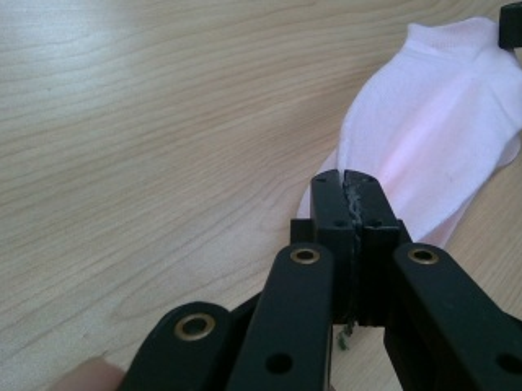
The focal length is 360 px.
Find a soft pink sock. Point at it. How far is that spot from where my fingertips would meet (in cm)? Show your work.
Where the fingertips would meet: at (338, 201), depth ≈ 11.2 cm
Soft pink sock: at (442, 109), depth ≈ 18.4 cm
Ahead = object depth - fingertip depth = 18.4 - 11.2 = 7.2 cm
Right of the fingertips ≈ 6.1 cm
Down from the fingertips ≈ -4.7 cm
Distance = √(ahead² + right² + down²) = √(7.2² + 6.1² + (-4.7)²) = 10.5 cm
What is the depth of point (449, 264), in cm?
7.1
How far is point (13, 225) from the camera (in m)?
0.114
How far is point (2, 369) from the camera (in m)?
0.095
